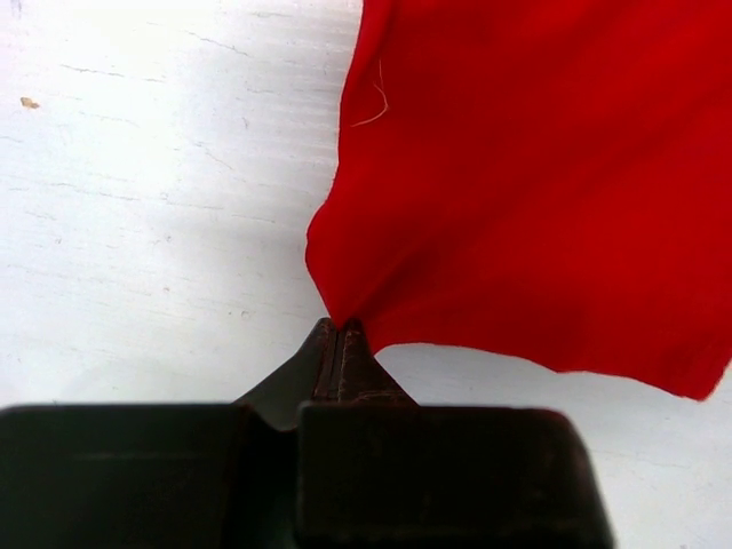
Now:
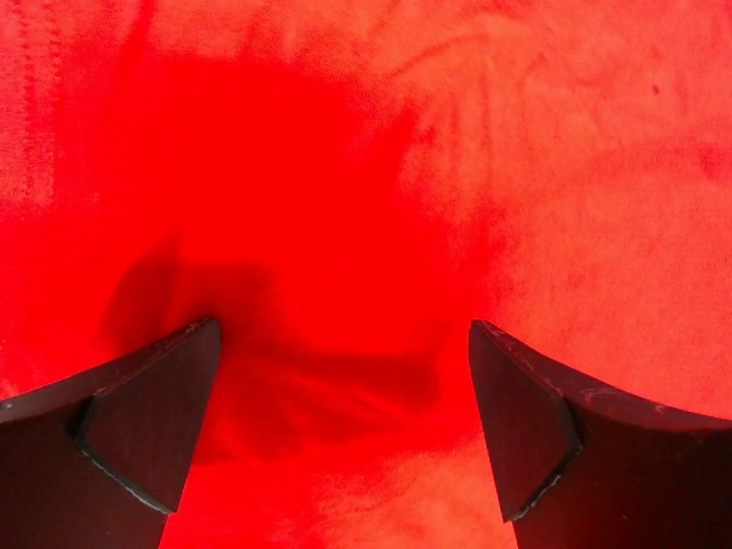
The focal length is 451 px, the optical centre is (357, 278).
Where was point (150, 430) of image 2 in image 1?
on the gripper
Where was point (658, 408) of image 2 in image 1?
on the gripper
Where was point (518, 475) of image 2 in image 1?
on the gripper
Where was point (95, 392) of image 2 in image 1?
on the gripper
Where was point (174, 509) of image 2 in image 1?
on the gripper
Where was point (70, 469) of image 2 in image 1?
on the gripper
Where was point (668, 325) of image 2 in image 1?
out of view
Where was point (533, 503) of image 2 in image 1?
on the gripper
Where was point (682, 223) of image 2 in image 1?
out of view
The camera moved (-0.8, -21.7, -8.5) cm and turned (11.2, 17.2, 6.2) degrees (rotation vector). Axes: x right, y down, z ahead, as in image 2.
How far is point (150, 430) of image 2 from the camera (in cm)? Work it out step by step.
In image 1: it moves with the camera, so can't triangulate
Depth ~ 10.3 cm
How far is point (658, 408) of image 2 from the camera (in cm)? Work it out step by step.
In image 1: it moves with the camera, so can't triangulate
Depth ~ 7.6 cm
